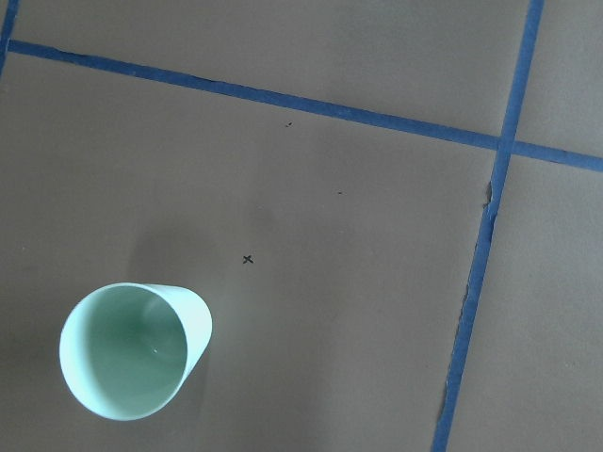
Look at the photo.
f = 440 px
**Tell me how far into the scene point column 479, row 112 sits, measured from the camera. (in inches) Leave out the unit.**
12.5

**In this picture, how far from the camera is point column 163, row 330 (inches)? Leave out the unit.**
12.7

**Point column 456, row 195: less than 19 inches from camera?**
Yes

**Estimate the true distance between point column 163, row 330 and point column 226, row 279. (in inches) Leave out the unit.**
2.4

**Point column 318, row 367 from point column 479, row 112, distance (inches)? Leave out the unit.**
8.7

**distance from camera to point column 226, row 279 (inches)? Leave out the unit.**
12.8

**What depth does the camera see point column 426, row 212 at (inches)? Leave out the unit.**
12.5

